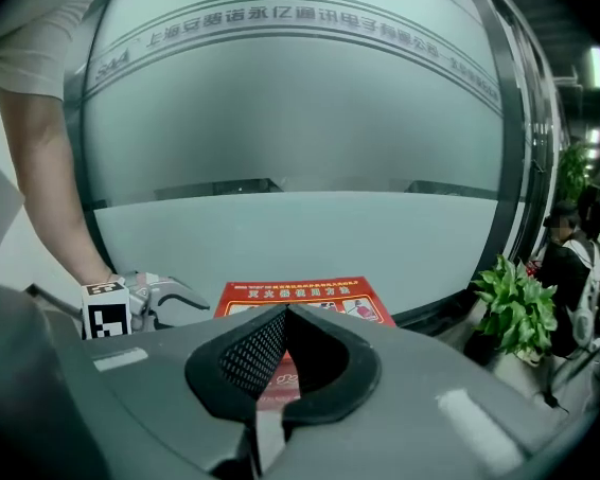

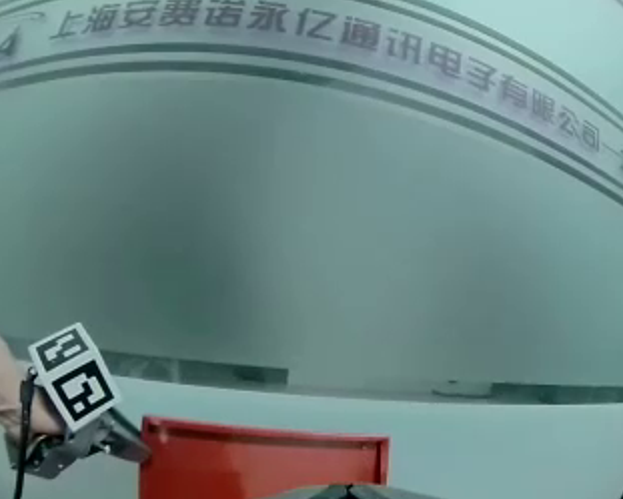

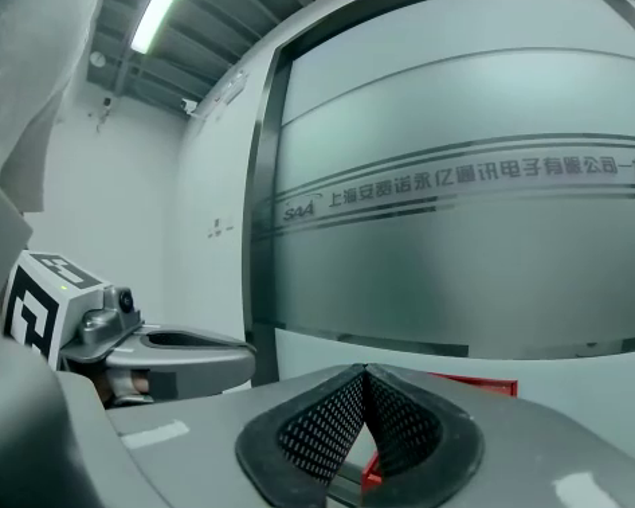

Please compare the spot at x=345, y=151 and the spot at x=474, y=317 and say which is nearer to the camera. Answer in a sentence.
Of the spot at x=474, y=317 and the spot at x=345, y=151, the one nearer the lens is the spot at x=474, y=317.
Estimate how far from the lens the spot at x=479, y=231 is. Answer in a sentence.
The distance from the camera to the spot at x=479, y=231 is 45.2 centimetres.
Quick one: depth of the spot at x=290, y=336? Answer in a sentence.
By my estimate, the spot at x=290, y=336 is 87.7 centimetres from the camera.
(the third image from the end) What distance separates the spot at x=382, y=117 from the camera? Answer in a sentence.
In camera coordinates, the spot at x=382, y=117 has a depth of 36.6 centimetres.
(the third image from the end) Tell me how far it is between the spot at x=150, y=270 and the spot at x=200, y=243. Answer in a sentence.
Measured point to point, the spot at x=150, y=270 and the spot at x=200, y=243 are 27.5 centimetres apart.
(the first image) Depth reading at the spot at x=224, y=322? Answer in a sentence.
Looking through the camera, the spot at x=224, y=322 is about 7.7 centimetres away.
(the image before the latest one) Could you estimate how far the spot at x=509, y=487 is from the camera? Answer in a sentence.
From where the picture was taken, the spot at x=509, y=487 is about 43.2 centimetres away.
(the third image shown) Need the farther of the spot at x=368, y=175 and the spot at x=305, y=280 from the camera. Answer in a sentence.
As for the spot at x=368, y=175 and the spot at x=305, y=280, the farther away is the spot at x=305, y=280.
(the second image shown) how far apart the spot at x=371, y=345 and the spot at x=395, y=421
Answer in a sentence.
The vector from the spot at x=371, y=345 to the spot at x=395, y=421 has a length of 14.4 centimetres.
